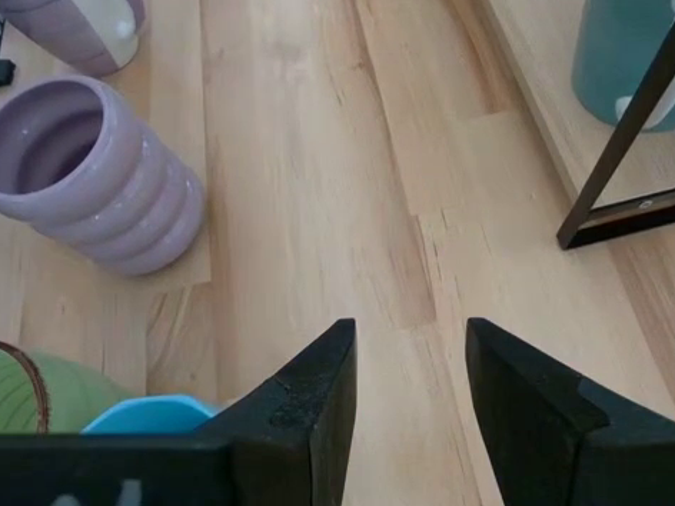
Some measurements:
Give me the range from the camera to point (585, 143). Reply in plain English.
Its depth is about 25.1 centimetres.
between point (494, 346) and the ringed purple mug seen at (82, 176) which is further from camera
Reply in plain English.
The ringed purple mug seen at (82, 176) lies farther out.
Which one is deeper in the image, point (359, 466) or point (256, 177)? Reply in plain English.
The farther one is point (256, 177).
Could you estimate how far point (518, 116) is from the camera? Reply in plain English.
32.0 centimetres.
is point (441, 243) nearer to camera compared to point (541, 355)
no
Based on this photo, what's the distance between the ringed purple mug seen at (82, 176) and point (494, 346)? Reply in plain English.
Roughly 22.2 centimetres in a straight line.
